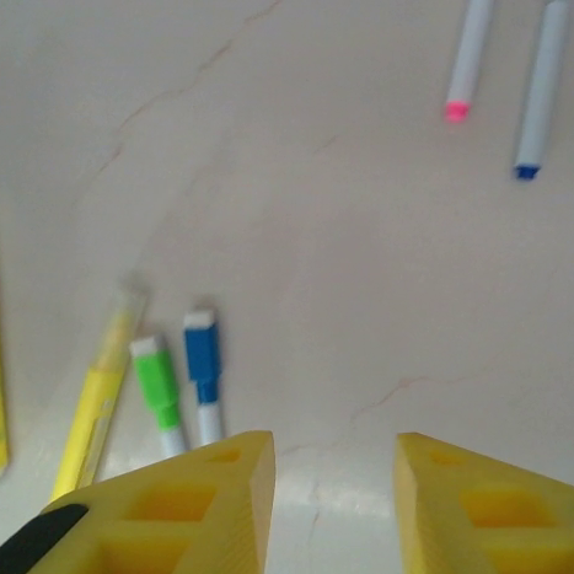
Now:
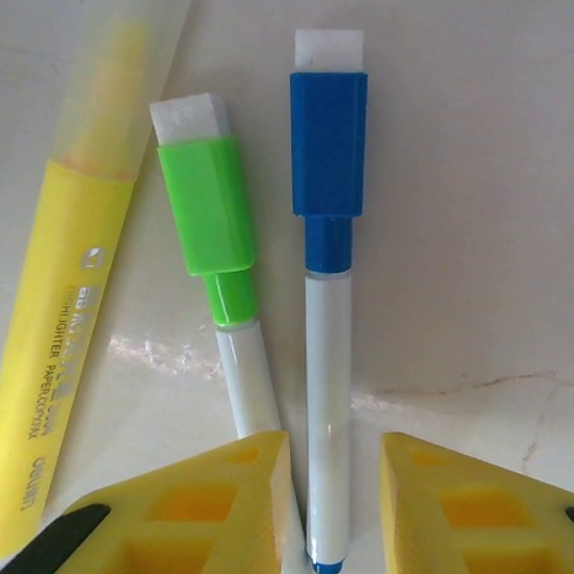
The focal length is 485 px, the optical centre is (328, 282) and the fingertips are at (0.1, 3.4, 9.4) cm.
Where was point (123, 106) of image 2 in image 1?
[119, 344]
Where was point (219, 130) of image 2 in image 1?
[158, 349]
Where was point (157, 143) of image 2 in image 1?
[133, 358]
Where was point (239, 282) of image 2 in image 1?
[169, 410]
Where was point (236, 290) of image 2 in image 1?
[168, 414]
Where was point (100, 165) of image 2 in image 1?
[109, 368]
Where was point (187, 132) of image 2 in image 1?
[145, 352]
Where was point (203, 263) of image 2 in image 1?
[153, 404]
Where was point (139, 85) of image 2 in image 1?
[125, 336]
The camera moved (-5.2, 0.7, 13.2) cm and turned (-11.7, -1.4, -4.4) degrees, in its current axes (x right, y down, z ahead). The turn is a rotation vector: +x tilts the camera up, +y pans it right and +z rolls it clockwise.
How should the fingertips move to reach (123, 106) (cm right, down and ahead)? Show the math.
Same point in image 1: (119, 344)
Lens distortion: small
Corrected for the turn = (119, 344) rotated by (11.7, 1.4, 4.4) degrees = (133, 229)
Shift in y = 229 − 106 = 123 px
Pixels from centre = 229 − 282 = -53 px
Depth = (focal length × move down − pixels from centre × move ahead) ÷ shift = (485 × 0.7 − (-53) × 13.2) ÷ 123 = (339.5 − (-699.6)) ÷ 123 = 1039.1 ÷ 123 = 8.4 cm
Right of the camera = (x − centre x) × depth ÷ focal length = (123 − 328) × 8.4 ÷ 485 = -3.6 cm
Down from the camera = (y − centre y) × depth ÷ focal length = (106 − 282) × 8.4 ÷ 485 = -3.0 cm
Offset = (right, down, depth) − fingertips = (-3.6, -3.0, 8.4) − (0.1, 3.4, 9.4) = (-3.7, -6.4, -1.0) cm
Between the fingers? no
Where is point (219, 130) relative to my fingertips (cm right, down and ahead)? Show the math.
Same point in image 1: (158, 349)
Lens distortion: small
Corrected for the turn = (158, 349) rotated by (11.7, 1.4, 4.4) degrees = (171, 237)
Shift in y = 237 − 130 = 107 px
Pixels from centre = 237 − 282 = -45 px
Depth = (focal length × move down − pixels from centre × move ahead) ÷ shift = (485 × 0.7 − (-45) × 13.2) ÷ 107 = (339.5 − (-594)) ÷ 107 = 933.5 ÷ 107 = 8.7 cm
Right of the camera = (x − centre x) × depth ÷ focal length = (219 − 328) × 8.7 ÷ 485 = -2.0 cm
Down from the camera = (y − centre y) × depth ÷ focal length = (130 − 282) × 8.7 ÷ 485 = -2.7 cm
Offset = (right, down, depth) − fingertips = (-2.0, -2.7, 8.7) − (0.1, 3.4, 9.4) = (-2.1, -6.1, -0.7) cm
Between the fingers? no
